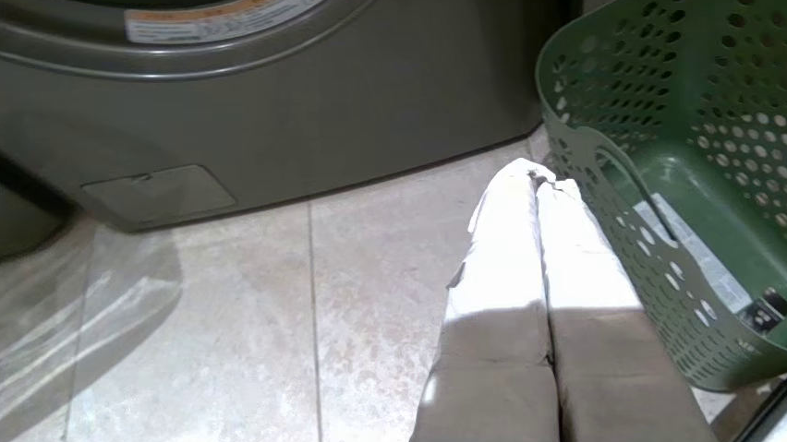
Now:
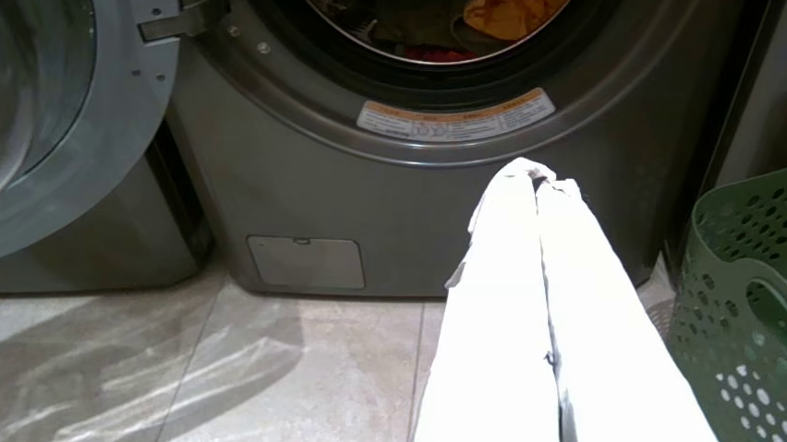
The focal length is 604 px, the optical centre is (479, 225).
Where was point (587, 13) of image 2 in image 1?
out of view
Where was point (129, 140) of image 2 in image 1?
out of view
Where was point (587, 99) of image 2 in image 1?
out of view
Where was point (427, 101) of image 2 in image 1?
out of view
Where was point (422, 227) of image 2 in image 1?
[264, 133]
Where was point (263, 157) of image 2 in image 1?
[38, 105]
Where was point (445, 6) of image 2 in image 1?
out of view
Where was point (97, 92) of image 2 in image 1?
out of view
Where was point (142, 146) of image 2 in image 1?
out of view
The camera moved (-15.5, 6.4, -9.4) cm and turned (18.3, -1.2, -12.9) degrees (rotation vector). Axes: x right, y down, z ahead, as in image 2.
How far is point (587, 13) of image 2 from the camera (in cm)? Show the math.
Same point in image 1: out of view, so can't triangulate
Estimated depth ≈ 65.1 cm
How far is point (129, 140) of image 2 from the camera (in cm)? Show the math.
Same point in image 1: out of view, so can't triangulate
Estimated depth ≈ 59.5 cm
